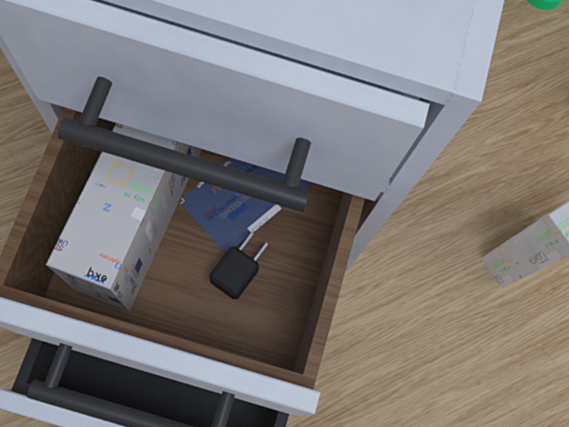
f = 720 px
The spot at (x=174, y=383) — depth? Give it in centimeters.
61.5 cm.

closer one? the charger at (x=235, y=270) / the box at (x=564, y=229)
The charger.

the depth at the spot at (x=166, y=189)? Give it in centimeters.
46.9 cm.

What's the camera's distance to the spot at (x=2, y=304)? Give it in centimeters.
39.5 cm.

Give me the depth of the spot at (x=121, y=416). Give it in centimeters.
43.1 cm.

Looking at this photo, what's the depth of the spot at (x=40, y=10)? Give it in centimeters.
30.9 cm.

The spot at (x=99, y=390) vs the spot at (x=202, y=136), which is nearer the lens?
The spot at (x=202, y=136).

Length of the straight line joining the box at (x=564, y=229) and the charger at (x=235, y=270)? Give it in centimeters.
31.6 cm.

